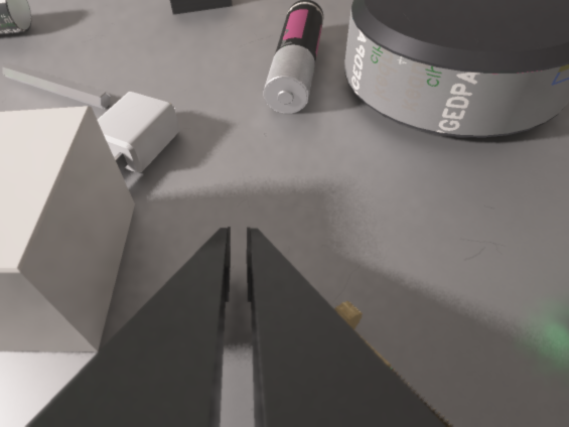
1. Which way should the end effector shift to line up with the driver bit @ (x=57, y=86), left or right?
It's left for the driver bit @ (x=57, y=86).
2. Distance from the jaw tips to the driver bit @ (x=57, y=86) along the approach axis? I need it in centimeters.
8.9 centimeters from the fingertips.
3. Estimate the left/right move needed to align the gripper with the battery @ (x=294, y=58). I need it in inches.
Estimate: 0.9 inches right.
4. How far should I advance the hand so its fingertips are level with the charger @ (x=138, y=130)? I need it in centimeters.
4.0 centimeters along the approach axis.
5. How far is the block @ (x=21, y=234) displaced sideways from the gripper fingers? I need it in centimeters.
Looks like 4.5 centimeters left.
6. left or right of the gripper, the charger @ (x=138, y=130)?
Hmm, left.
